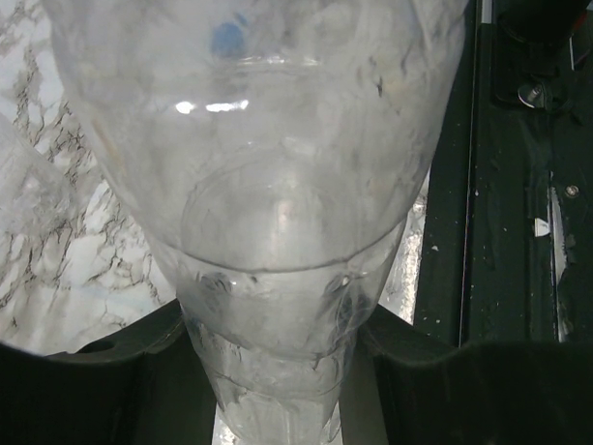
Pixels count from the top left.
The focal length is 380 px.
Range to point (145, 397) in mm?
About 67 mm.
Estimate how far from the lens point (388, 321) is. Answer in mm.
About 90 mm.
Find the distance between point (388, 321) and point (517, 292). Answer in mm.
About 239 mm.
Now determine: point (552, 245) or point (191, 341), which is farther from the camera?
Point (552, 245).
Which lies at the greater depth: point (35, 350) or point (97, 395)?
Point (35, 350).
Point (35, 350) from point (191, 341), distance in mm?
About 244 mm.
